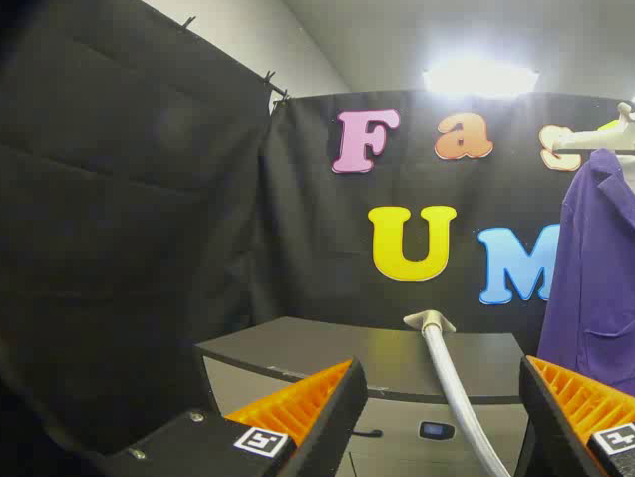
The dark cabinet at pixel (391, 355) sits 51 centimeters from the camera.
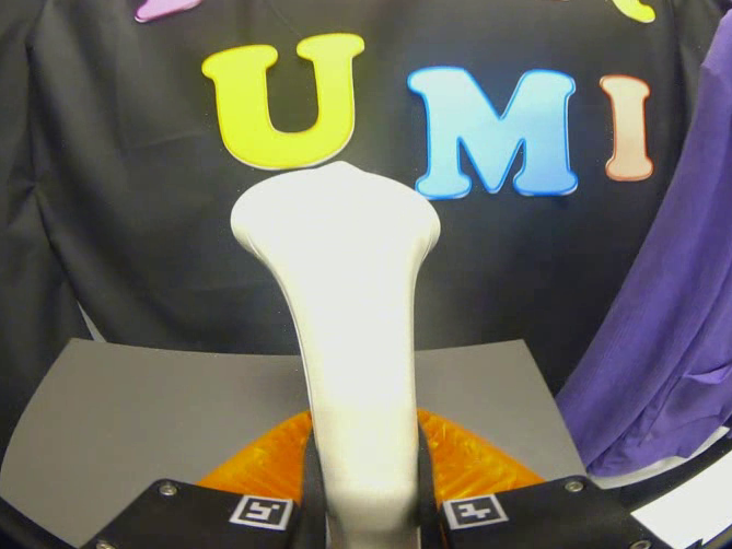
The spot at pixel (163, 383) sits 31 centimeters from the camera.
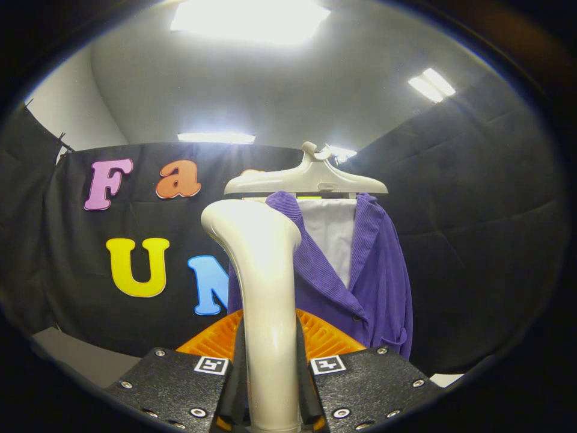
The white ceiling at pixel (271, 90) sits 186 centimeters from the camera.
